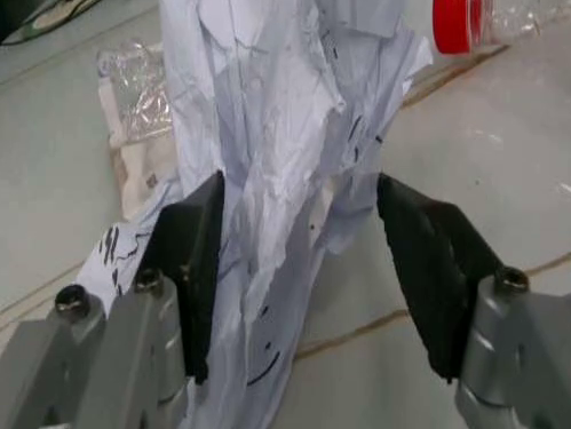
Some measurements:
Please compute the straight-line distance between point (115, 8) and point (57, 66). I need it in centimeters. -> 11.3cm
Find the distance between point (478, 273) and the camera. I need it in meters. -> 0.087m
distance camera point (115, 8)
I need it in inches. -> 19.3in
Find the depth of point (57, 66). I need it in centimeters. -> 41.9cm
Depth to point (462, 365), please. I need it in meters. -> 0.092m
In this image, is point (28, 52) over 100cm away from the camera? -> no
